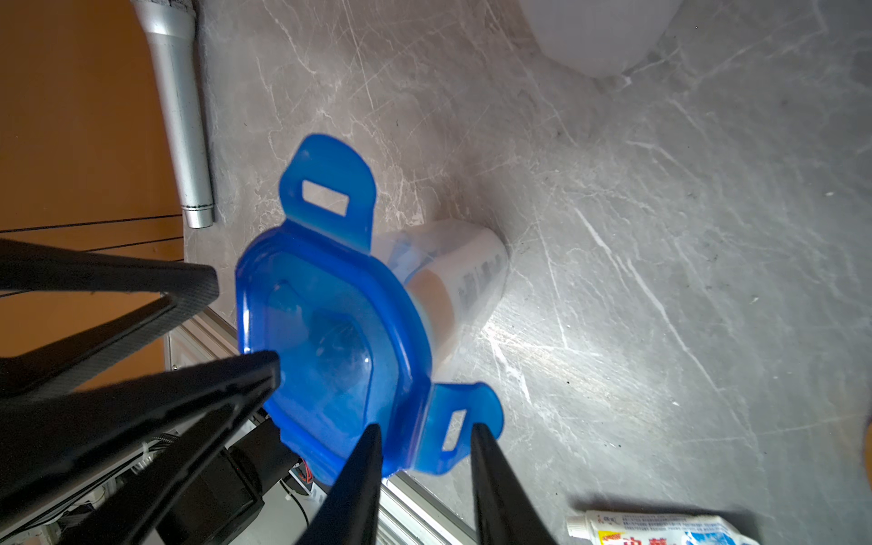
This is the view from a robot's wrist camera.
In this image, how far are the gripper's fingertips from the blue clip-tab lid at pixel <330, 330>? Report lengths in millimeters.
Approx. 44 mm.
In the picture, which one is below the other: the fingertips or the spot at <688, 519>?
The spot at <688, 519>.
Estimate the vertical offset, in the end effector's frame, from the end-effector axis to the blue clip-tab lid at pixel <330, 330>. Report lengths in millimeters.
Up 29 mm.
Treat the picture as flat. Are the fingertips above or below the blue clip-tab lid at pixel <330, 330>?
Below.
